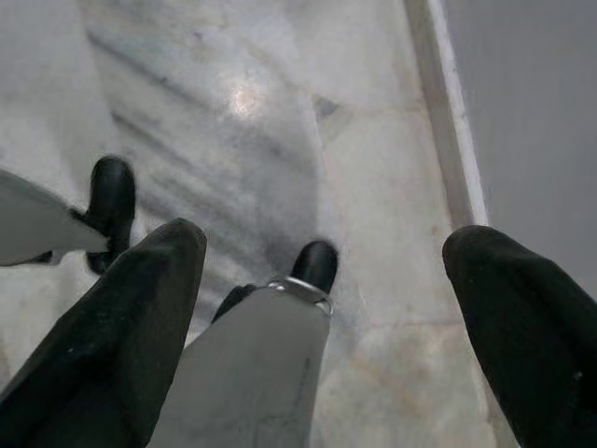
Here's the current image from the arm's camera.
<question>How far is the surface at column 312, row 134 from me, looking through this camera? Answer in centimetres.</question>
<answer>around 61 cm</answer>
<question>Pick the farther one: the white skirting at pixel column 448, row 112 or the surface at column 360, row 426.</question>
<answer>the surface at column 360, row 426</answer>
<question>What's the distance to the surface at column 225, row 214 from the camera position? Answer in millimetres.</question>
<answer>around 620 mm</answer>
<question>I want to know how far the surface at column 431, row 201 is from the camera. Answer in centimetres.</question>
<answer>around 61 cm</answer>
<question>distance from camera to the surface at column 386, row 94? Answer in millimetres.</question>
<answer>around 600 mm</answer>
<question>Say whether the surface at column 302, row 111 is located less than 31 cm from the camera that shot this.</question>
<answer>no</answer>
